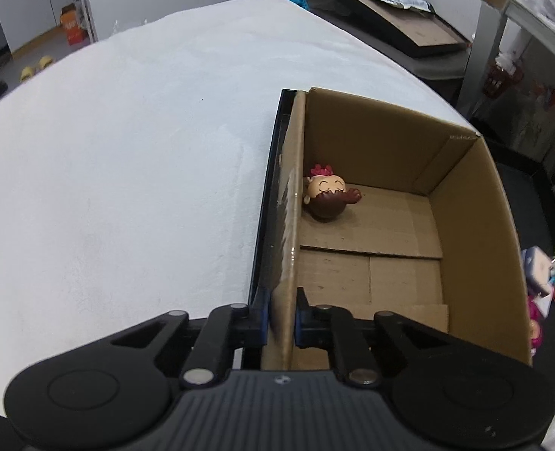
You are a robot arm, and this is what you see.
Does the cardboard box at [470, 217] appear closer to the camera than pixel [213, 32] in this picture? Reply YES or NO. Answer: YES.
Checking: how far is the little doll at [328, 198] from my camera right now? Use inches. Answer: Around 7.8in.
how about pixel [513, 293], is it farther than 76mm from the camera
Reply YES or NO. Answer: YES.
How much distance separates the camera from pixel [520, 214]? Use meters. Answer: Around 0.258m.
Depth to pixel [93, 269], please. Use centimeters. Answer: Around 18.9cm.
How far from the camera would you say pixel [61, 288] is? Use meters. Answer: Around 0.178m.
